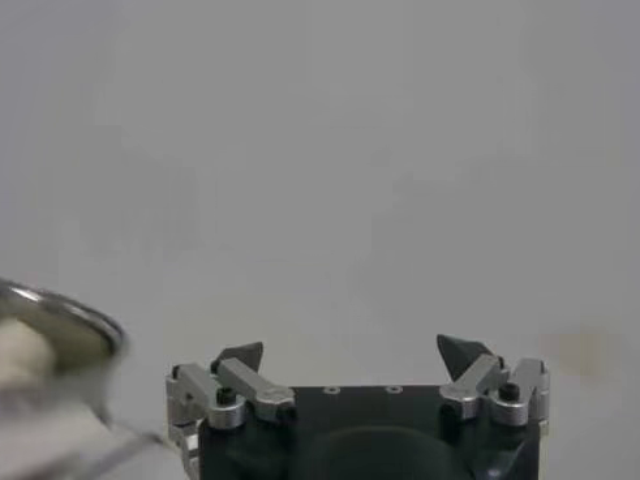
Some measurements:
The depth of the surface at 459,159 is 57.0 centimeters.
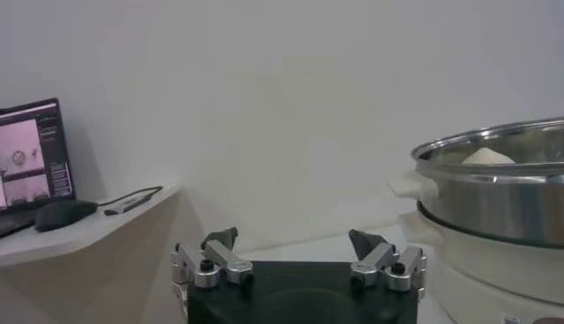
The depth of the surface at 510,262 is 26.9 centimeters.
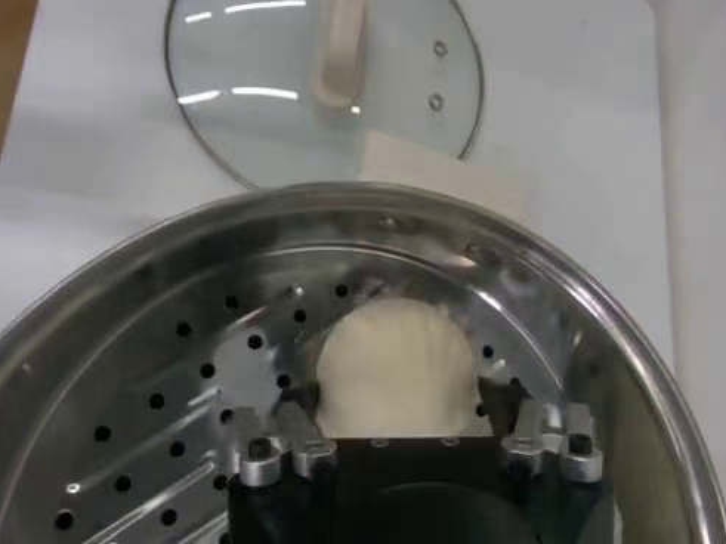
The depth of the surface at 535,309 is 22.6 centimeters.
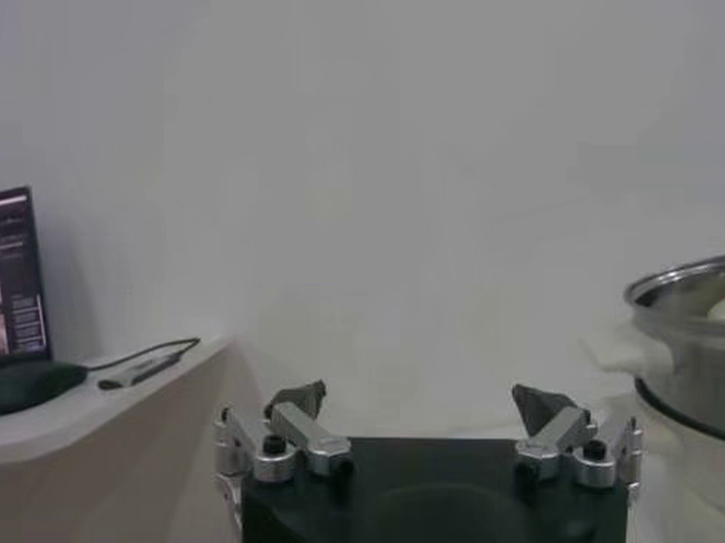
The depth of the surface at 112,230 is 76.9 centimeters.
